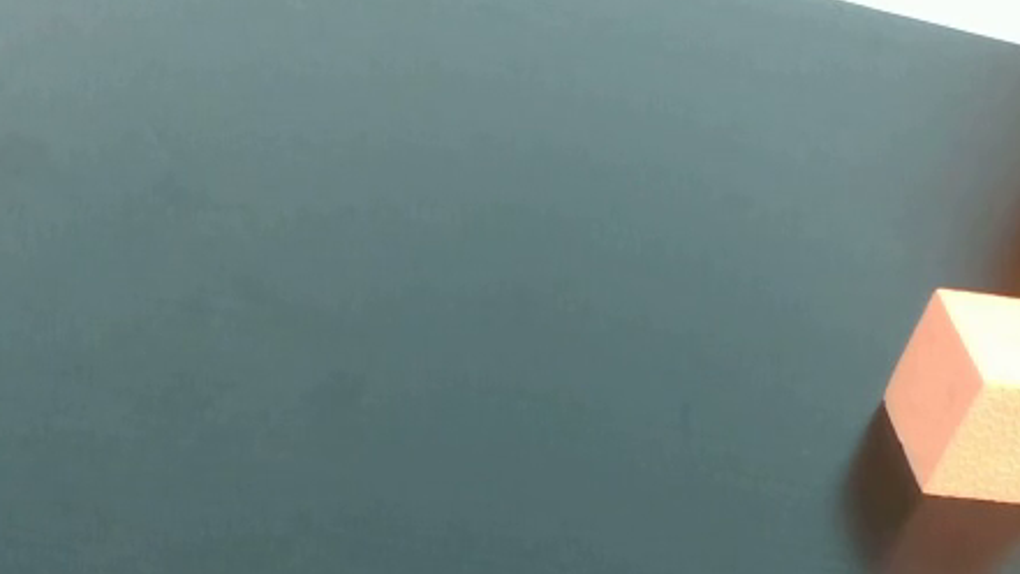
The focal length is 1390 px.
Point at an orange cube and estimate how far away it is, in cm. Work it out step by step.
Pixel: (1000, 380)
Edge pixels: (989, 498), (1014, 299)
Span in the image = √((1014 − 989)² + (498 − 299)²) = 201 px
Real span ≈ 5.2 cm
Distance = focal length × real span / span in the image = 1390 × 5.2 / 201 = 36.0 cm
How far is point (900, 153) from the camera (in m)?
0.500
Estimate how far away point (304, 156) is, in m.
0.400
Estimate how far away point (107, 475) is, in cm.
28.9
